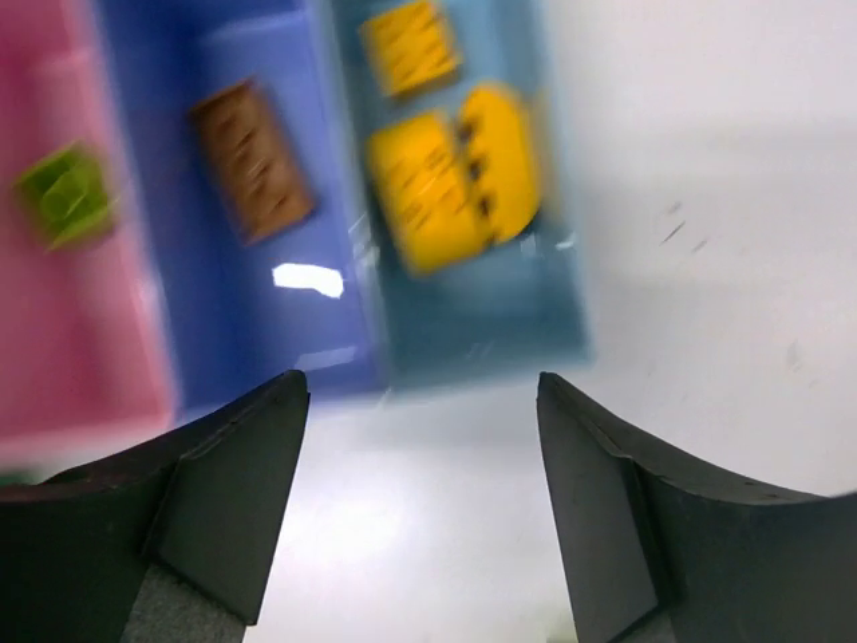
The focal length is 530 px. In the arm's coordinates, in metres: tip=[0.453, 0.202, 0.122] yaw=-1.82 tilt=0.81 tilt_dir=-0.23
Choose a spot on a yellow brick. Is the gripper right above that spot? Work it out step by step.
Yellow brick: pixel (409, 40)
Spot straight below the gripper: (432, 346)
Offset right in the image ≈ -0.010 m
Offset up in the image ≈ 0.131 m
Image right, in the arm's axes = (cos(yaw), sin(yaw)) = (cos(-1.82), sin(-1.82)) = (-0.247, -0.969)
Image up, in the arm's axes = (-sin(yaw), cos(yaw)) = (0.969, -0.247)
Move = offset right * image right + offset up * image up = -0.010 * (-0.247, -0.969) + 0.131 * (0.969, -0.247) = (0.129, -0.023) m
Goal = tip + move = (0.453, 0.202) + (0.129, -0.023) = (0.582, 0.179) m
Length of the move = sqrt(0.129^2 + (-0.023)^2) = 0.131 m
Lined up (within 0.02 m)? 0.131 >= 0.02, so no
